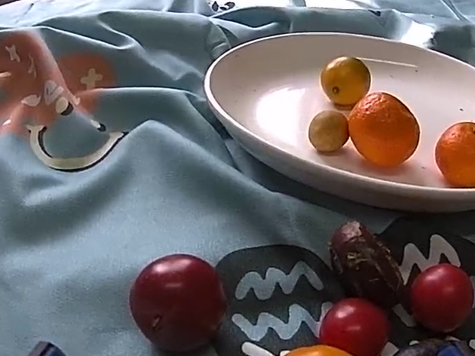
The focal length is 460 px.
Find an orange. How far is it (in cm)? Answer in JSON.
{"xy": [385, 131], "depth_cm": 26.2}
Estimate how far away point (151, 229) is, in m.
0.242
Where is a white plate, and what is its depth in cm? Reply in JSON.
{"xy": [264, 87], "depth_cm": 36.3}
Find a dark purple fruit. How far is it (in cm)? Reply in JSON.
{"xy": [364, 264], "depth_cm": 18.7}
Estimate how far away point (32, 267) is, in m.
0.212
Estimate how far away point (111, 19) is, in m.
0.386
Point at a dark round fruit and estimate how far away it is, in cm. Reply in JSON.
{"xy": [176, 299], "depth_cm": 17.6}
